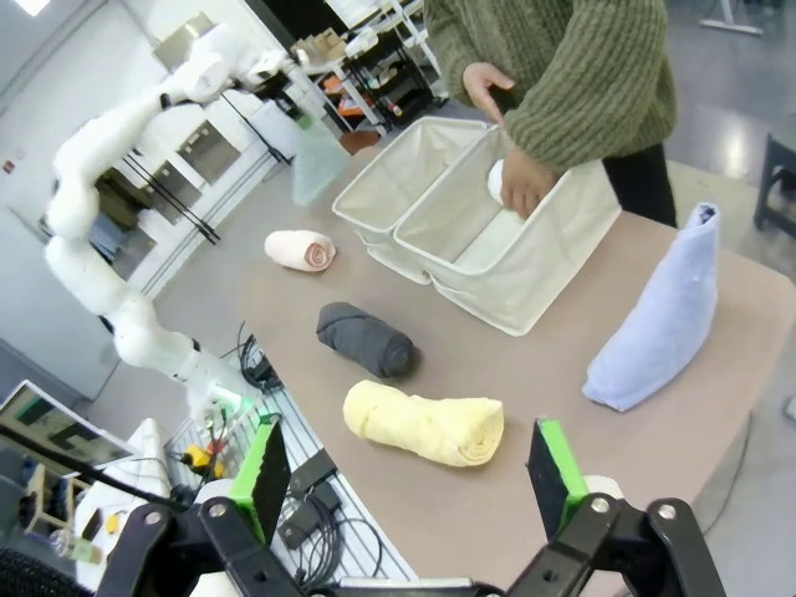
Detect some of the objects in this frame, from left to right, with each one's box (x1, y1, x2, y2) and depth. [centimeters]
1. laptop: [0, 381, 139, 476], 83.2 cm
2. dark gray rolled towel: [316, 302, 418, 378], 71.2 cm
3. beige fabric storage bin: [332, 117, 488, 284], 90.5 cm
4. yellow rolled towel: [343, 381, 504, 466], 49.6 cm
5. beige fabric storage bin: [394, 128, 621, 336], 54.3 cm
6. light blue rolled towel: [583, 203, 720, 412], 40.6 cm

